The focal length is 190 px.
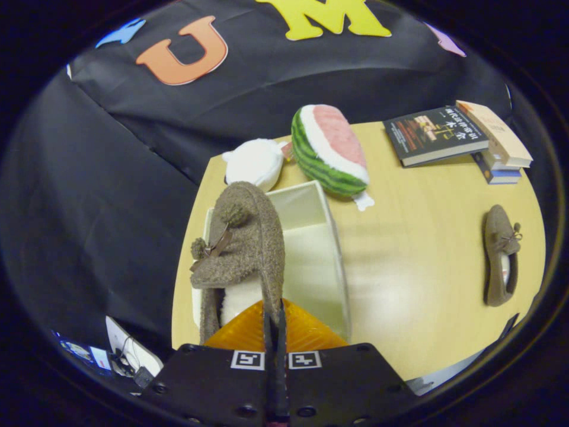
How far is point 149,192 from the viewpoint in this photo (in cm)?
69.8

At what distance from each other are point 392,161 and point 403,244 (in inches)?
9.77

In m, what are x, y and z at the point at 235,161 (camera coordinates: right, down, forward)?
(-0.122, -0.150, 0.448)

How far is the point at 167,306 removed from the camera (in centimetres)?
75.4

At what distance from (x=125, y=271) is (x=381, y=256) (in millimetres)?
958

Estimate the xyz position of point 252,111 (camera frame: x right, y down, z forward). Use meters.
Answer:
(-0.116, -0.431, 0.599)

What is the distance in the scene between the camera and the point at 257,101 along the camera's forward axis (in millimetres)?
562

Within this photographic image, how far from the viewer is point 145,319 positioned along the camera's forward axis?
61.9 cm

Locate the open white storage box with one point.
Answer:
(332, 249)

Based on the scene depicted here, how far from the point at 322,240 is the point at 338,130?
26.2cm

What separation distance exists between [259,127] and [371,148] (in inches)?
17.05

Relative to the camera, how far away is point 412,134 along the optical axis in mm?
358

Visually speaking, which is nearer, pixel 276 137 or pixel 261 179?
pixel 261 179

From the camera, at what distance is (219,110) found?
1.902 ft

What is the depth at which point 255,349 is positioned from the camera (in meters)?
0.07

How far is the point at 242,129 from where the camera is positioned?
67.3 centimetres

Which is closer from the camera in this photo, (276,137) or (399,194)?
(399,194)

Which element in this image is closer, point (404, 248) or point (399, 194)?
point (404, 248)
